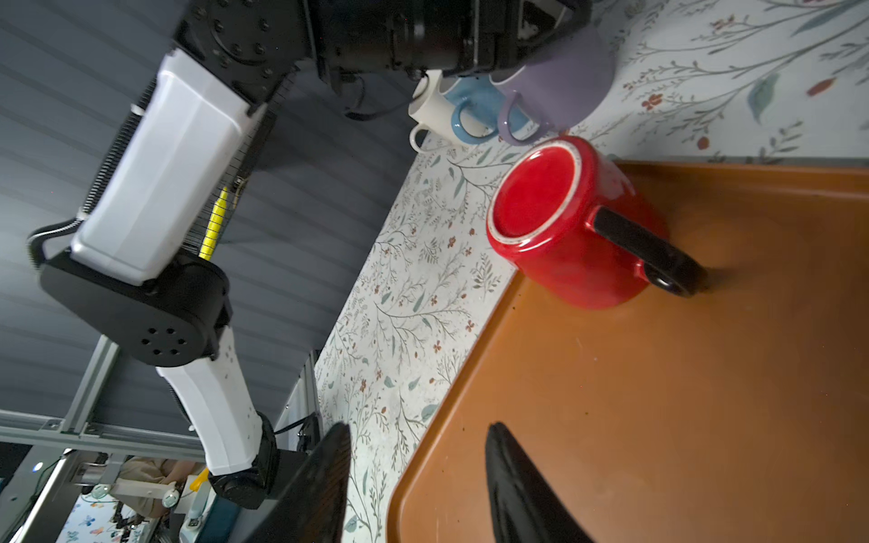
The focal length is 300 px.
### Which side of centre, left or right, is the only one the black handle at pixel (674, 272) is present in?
right

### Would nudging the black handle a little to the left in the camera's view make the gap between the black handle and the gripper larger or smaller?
smaller

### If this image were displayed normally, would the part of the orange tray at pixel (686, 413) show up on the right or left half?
right

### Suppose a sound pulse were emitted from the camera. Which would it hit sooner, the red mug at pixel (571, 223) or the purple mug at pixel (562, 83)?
the red mug

